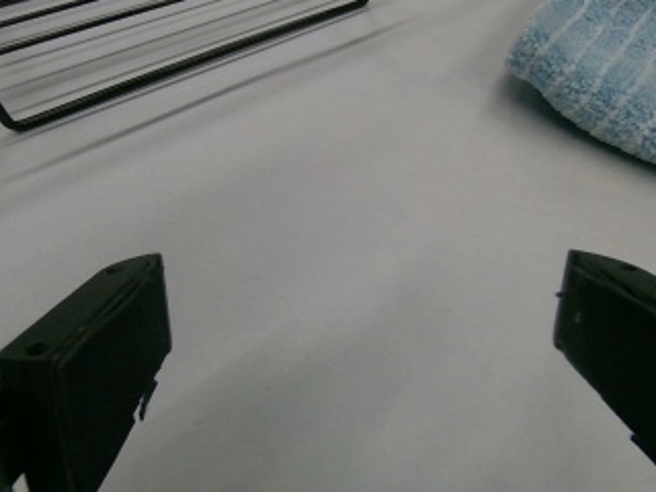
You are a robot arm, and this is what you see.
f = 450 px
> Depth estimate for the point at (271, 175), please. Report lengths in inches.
About 7.1 in
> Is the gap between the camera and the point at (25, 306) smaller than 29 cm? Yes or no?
Yes
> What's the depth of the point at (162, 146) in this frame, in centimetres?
About 18.5 cm
